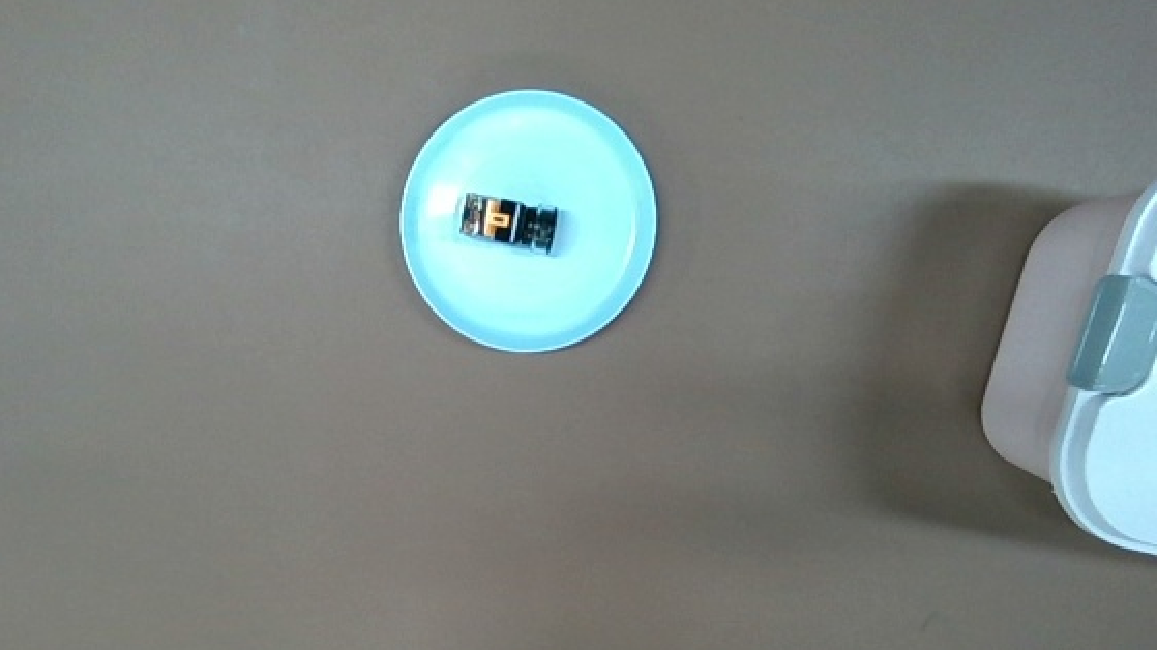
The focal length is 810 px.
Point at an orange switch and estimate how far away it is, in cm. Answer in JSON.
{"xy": [514, 224], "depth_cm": 56.2}
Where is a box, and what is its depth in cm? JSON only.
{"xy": [1100, 435], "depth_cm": 45.5}
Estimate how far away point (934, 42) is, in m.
0.562
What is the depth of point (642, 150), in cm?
58.6
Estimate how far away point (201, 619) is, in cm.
67.1
